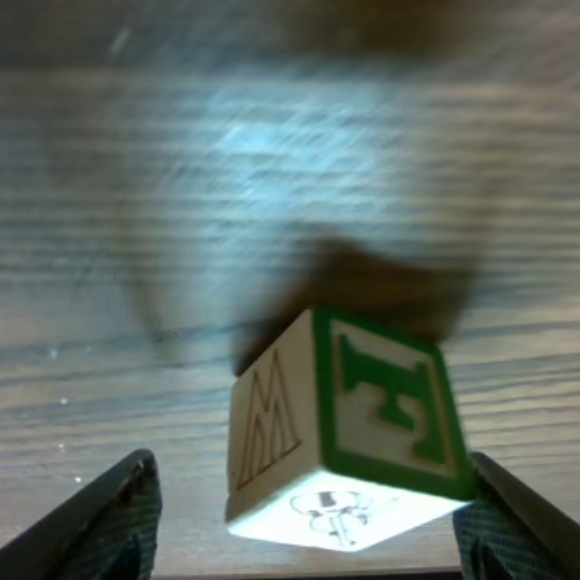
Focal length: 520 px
- To line the tool tip up with the pale cream wooden cube, do you move up or down in the image?
= up
- Sideways, where's the pale cream wooden cube compared to the fingertips in millimetres? Just the number. Count right as positive.
= 6
